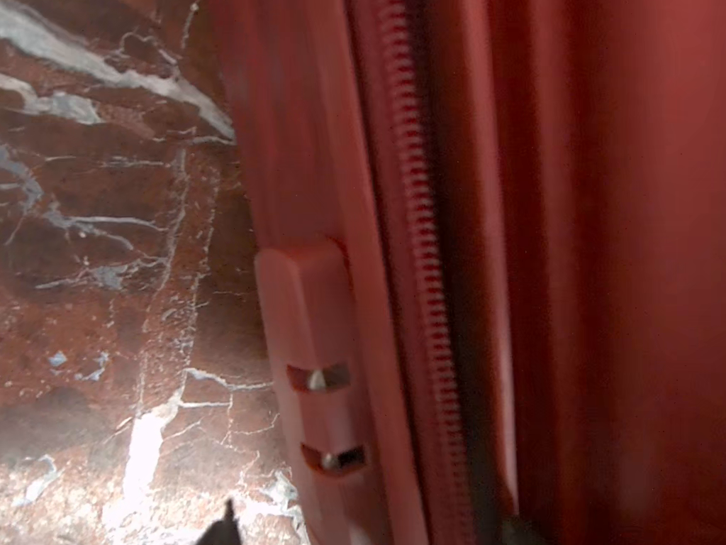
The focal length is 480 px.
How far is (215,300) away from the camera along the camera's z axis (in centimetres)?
18.2

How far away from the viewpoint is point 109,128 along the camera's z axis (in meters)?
0.162

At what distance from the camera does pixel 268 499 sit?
197 mm

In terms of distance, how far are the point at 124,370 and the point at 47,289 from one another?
0.115 feet

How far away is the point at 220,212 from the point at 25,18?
0.262 feet

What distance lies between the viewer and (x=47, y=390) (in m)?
0.157

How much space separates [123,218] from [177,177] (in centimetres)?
2.3

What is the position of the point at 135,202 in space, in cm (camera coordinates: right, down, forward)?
(-7.9, -2.3, 16.7)

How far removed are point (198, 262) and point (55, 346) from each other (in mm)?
52

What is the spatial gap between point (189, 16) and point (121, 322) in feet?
0.342

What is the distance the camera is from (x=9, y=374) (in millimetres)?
152

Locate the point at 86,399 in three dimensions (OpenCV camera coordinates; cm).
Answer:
(-9.4, 4.1, 16.3)

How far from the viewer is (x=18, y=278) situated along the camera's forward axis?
0.152m

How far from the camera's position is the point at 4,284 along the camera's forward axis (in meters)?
0.150

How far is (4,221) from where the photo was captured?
149mm

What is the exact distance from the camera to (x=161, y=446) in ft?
0.577

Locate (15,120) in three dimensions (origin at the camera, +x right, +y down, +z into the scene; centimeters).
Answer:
(-10.8, -4.4, 14.9)
